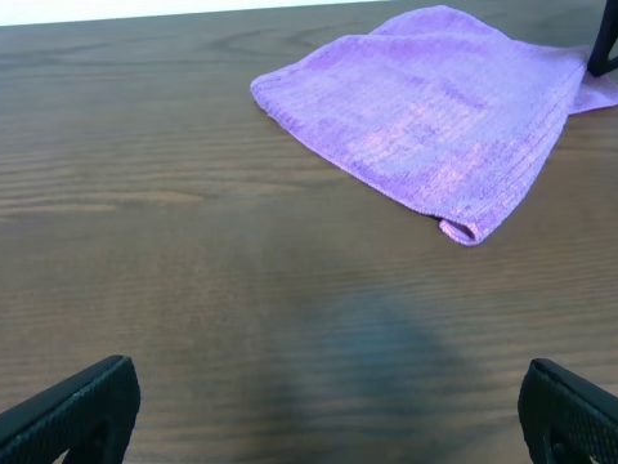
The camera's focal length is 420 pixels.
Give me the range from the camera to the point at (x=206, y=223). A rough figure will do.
30 centimetres.

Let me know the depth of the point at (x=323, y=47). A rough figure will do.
44 centimetres.

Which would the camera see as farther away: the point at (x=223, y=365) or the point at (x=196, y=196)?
The point at (x=196, y=196).

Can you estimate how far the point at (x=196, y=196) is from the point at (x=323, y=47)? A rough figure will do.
23 centimetres.

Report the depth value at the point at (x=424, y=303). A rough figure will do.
25 centimetres.

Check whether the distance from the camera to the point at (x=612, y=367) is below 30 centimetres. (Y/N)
Y.

